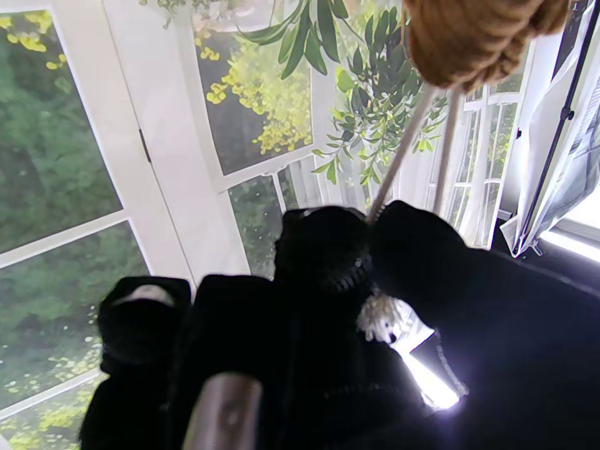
In this image, the depth of the spot at pixel (33, 381) is roughly 0.370 m.
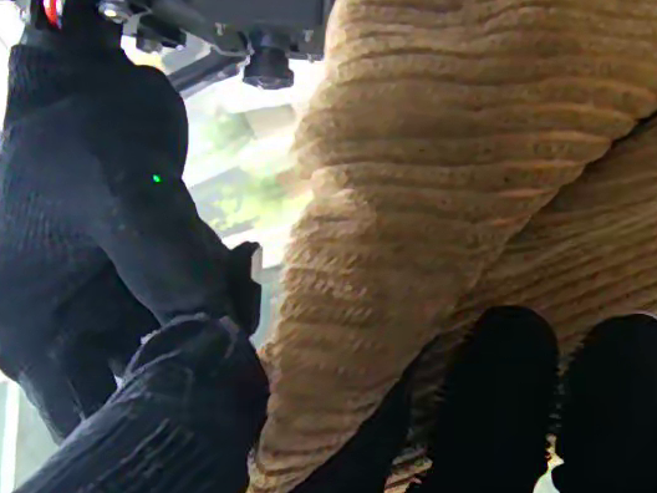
In this image, the depth of the spot at pixel (217, 82) is roughly 1.208 m.
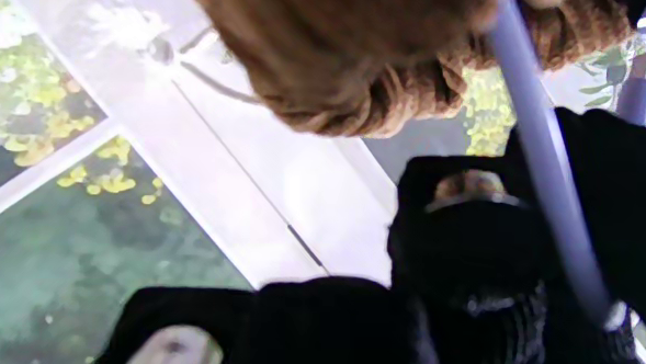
In this image, the depth of the spot at pixel (299, 300) is roughly 0.080 m.
